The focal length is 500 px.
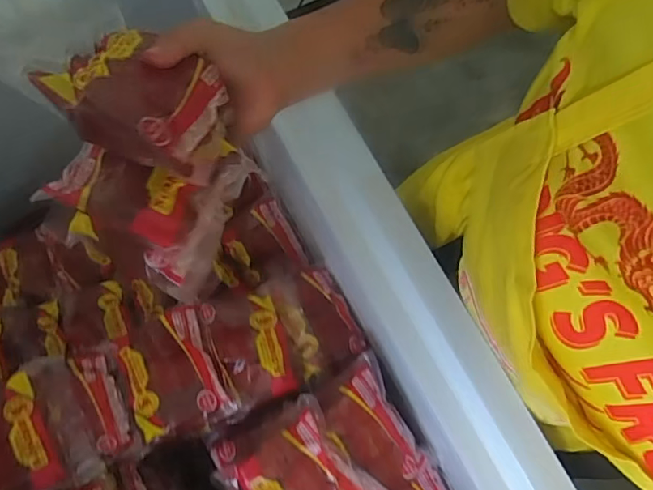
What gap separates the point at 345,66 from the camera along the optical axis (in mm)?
411

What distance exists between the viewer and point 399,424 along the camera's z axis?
529 mm

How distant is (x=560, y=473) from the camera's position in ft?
1.531

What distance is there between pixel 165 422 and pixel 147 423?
2.0 centimetres

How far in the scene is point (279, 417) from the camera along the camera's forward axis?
20.14 inches

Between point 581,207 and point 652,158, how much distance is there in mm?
32

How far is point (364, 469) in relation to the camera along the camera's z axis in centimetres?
49.3

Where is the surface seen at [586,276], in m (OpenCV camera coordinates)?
(0.122, 0.016, 0.244)

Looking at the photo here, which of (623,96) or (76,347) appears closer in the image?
(623,96)

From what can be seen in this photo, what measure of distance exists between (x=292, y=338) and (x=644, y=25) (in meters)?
0.442

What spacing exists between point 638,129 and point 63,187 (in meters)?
0.345

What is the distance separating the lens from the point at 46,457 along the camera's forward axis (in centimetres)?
47.7

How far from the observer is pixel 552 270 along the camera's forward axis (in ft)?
0.837

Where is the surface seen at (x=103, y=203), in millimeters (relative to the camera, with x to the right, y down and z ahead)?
(-162, -29, 350)

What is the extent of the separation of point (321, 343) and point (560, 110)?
15.16 inches

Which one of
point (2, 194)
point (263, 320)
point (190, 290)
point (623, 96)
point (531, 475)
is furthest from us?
point (2, 194)

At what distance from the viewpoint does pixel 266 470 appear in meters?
0.474

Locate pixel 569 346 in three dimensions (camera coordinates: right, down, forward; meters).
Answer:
(0.121, 0.052, 0.256)

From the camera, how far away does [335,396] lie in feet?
1.717

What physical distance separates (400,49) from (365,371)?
0.317 metres

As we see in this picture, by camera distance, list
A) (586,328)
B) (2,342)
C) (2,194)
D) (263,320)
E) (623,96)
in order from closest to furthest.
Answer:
(623,96) < (586,328) < (263,320) < (2,342) < (2,194)

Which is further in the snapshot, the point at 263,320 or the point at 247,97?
the point at 263,320

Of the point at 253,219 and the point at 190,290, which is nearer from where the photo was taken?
the point at 190,290
